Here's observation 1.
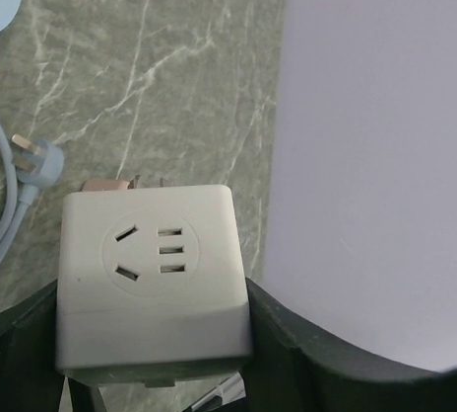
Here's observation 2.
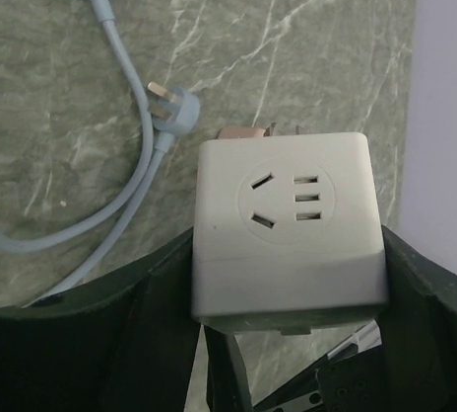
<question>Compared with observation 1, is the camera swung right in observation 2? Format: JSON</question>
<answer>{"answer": "no"}</answer>
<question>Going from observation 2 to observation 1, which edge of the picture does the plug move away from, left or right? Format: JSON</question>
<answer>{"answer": "right"}</answer>
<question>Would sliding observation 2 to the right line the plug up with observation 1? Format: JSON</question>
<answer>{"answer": "no"}</answer>
